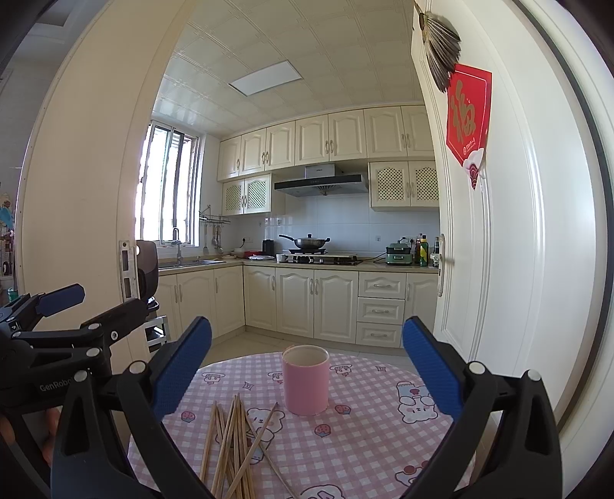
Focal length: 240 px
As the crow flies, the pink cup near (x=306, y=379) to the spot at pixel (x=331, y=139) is 2.2 meters.
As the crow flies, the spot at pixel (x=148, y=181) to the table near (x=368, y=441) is 2.5 meters.
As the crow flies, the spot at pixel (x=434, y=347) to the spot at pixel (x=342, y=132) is 2.3 meters.
